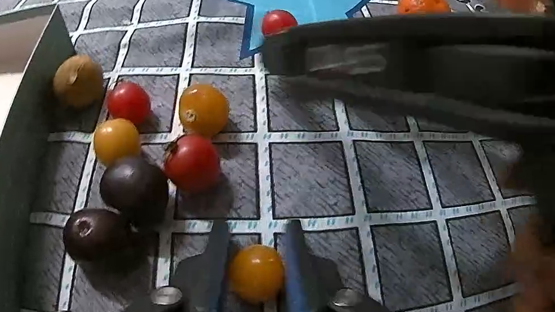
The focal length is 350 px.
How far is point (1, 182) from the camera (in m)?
0.107
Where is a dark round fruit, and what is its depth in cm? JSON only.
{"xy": [133, 184], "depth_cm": 11.9}
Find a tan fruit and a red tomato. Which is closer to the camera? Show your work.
Tan fruit: pixel (80, 78), depth ~ 14.7 cm
Red tomato: pixel (190, 161), depth ~ 12.6 cm
Compare the depths: 12.6 < 14.7
Closer: red tomato
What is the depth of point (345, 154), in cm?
15.4
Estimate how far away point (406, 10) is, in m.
0.199
